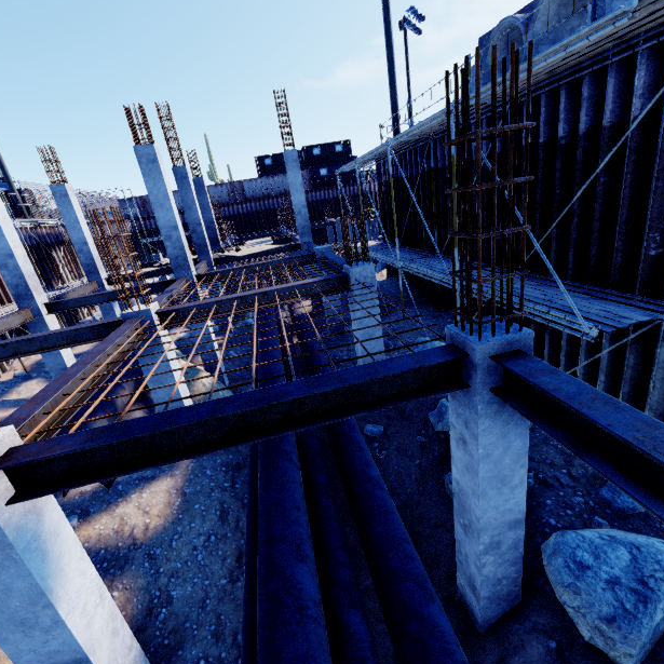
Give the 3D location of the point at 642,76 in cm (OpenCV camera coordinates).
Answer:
(478, -393, 533)

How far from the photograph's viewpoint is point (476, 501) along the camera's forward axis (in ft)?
13.1

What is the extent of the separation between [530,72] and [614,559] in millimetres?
4969

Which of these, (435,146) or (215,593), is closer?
(215,593)

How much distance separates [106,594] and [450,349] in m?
4.84

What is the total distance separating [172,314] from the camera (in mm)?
7546

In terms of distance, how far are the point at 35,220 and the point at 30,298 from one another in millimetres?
11214

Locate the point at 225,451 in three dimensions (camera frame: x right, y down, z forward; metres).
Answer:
(-2.72, 3.05, 8.80)

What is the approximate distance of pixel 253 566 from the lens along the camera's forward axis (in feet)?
15.1

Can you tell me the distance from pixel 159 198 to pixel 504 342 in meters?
11.5

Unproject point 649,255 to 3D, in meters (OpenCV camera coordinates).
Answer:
(5.30, -1.28, 5.78)

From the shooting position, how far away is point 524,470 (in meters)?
3.93

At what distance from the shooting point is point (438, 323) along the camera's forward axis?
1228 centimetres

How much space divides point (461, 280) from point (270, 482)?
3.82 m

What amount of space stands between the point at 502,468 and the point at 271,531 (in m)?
2.84

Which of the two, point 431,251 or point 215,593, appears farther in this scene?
point 431,251

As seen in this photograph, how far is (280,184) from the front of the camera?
39.0 meters

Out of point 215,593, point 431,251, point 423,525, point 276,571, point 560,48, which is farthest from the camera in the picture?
point 431,251

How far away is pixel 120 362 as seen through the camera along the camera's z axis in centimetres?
594

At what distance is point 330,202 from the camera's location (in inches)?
1594

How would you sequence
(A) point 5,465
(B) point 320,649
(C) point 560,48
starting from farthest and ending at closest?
(C) point 560,48 → (B) point 320,649 → (A) point 5,465

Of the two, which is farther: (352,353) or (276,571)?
(352,353)

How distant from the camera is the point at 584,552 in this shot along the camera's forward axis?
13.0 ft
